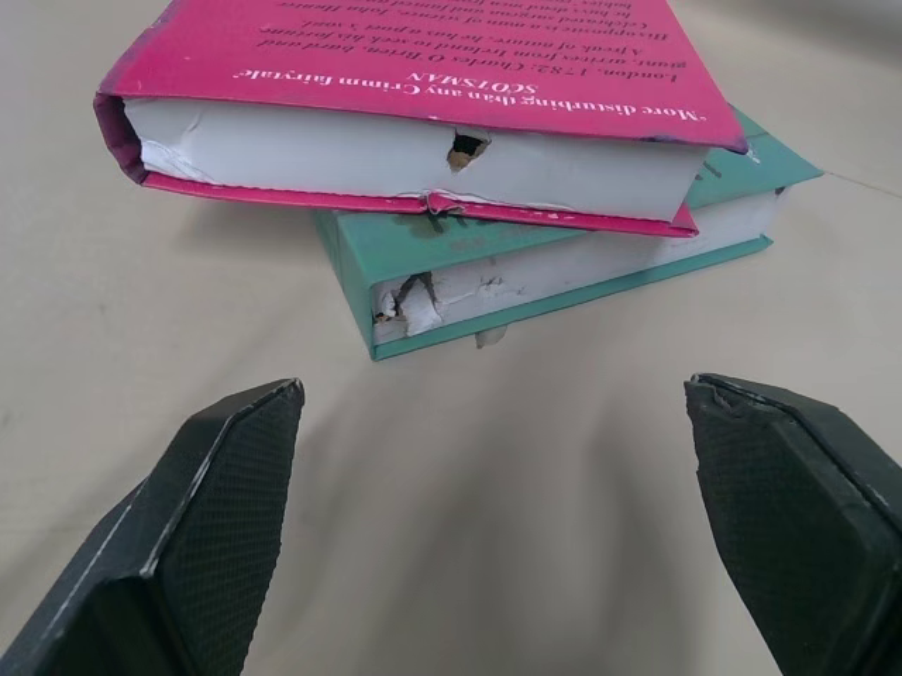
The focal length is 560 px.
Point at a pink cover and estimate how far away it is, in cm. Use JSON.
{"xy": [609, 69], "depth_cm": 15.1}
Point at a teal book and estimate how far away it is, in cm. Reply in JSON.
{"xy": [427, 280], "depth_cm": 14.8}
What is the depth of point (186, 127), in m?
0.133
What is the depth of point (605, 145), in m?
0.135
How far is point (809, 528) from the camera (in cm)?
6.5
